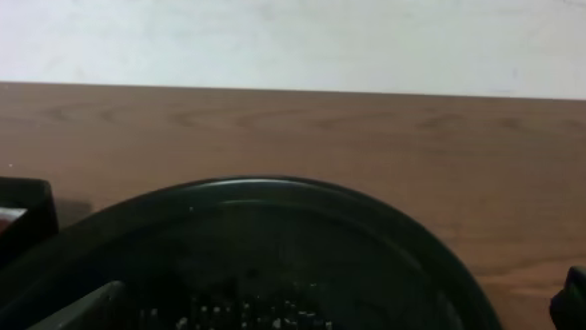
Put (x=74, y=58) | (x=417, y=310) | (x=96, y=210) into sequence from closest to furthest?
(x=417, y=310), (x=96, y=210), (x=74, y=58)

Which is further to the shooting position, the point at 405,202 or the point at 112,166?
the point at 112,166

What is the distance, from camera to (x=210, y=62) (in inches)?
25.19

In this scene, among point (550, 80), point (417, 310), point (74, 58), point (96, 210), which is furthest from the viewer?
point (74, 58)

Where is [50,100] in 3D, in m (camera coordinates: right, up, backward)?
(-0.356, 0.095, -0.670)

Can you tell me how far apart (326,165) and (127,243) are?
19.9cm

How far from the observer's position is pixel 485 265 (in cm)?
31.3

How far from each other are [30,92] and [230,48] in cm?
33.2

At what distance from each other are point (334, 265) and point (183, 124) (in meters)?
0.317

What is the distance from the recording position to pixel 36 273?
1.127ft

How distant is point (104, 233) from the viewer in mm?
377

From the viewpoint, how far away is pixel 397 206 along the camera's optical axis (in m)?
0.381

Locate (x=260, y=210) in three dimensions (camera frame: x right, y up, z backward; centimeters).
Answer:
(-2.7, -4.0, -38.6)

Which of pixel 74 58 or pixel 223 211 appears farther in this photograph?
pixel 74 58

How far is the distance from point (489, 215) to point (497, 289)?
0.267 feet

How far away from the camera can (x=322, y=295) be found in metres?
0.303

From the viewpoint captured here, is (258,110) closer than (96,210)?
No

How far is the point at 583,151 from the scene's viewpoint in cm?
42.6

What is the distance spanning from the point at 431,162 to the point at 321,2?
26.1cm

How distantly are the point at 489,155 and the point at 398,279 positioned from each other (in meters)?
0.207

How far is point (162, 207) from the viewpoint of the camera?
1.296 feet

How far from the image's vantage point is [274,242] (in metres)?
0.352

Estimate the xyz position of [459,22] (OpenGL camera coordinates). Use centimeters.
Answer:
(21.1, 18.0, -52.3)
